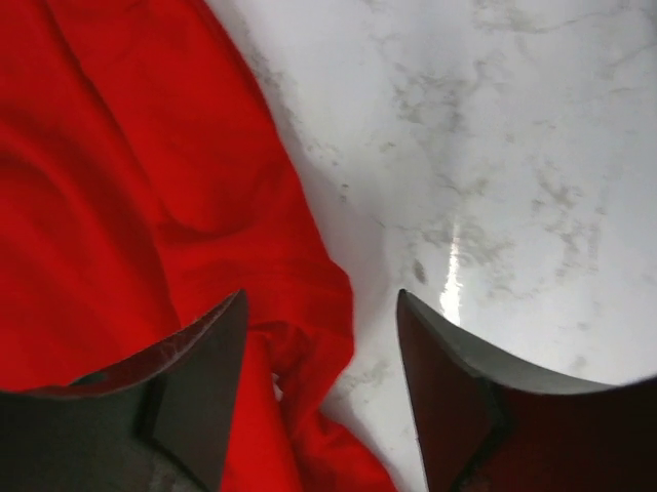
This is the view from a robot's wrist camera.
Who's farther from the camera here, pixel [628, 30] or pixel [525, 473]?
Pixel [628, 30]
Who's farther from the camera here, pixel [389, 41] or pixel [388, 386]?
Pixel [388, 386]
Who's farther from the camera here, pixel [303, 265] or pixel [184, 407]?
Pixel [303, 265]
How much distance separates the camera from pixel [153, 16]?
18.1cm
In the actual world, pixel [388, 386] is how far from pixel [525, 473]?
17.0cm
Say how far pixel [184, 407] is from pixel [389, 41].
17.2cm
